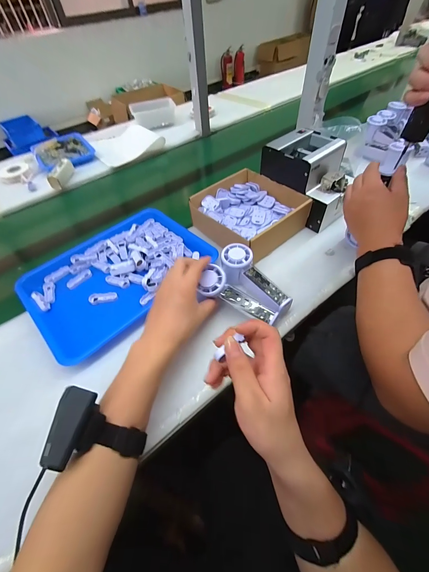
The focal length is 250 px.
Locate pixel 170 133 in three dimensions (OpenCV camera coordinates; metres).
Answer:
(-0.162, -0.565, 0.931)

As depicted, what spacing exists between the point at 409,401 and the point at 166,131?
3.417ft

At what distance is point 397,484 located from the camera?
0.75 meters

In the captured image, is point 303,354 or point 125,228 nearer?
point 303,354

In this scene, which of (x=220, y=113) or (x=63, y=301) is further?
(x=220, y=113)

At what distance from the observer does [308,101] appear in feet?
1.92

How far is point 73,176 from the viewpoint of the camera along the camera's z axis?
773 mm

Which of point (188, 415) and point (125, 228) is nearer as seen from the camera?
point (188, 415)

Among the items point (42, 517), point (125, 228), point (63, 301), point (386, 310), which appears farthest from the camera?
point (125, 228)

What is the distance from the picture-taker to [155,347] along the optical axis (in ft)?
1.04

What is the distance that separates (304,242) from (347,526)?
453 mm

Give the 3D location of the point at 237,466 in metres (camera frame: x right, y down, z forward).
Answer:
(0.038, 0.296, 0.411)

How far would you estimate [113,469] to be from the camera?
256mm

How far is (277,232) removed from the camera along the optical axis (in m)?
0.51

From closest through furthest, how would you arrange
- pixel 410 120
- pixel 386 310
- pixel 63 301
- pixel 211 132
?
pixel 386 310
pixel 410 120
pixel 63 301
pixel 211 132

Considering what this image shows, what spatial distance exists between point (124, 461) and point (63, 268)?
41.1 cm

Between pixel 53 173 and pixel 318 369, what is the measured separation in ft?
2.81

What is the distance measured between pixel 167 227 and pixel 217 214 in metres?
0.12

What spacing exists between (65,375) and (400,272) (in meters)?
0.51

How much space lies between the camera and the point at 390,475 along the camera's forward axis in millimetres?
765

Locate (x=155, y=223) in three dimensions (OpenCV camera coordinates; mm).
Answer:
(-143, -153, 610)

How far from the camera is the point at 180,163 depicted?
3.337 ft

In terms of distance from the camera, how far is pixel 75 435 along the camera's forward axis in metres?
0.24
